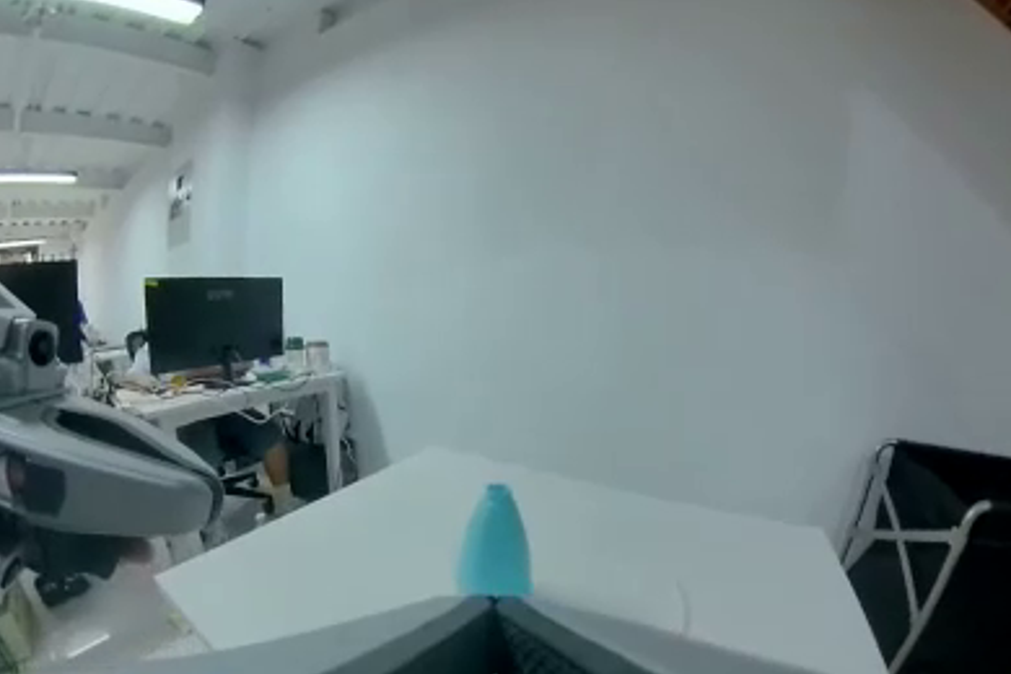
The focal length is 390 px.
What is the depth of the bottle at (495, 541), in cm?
38.4
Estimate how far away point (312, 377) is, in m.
1.674
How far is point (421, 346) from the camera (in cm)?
170.5
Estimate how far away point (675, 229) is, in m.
1.149
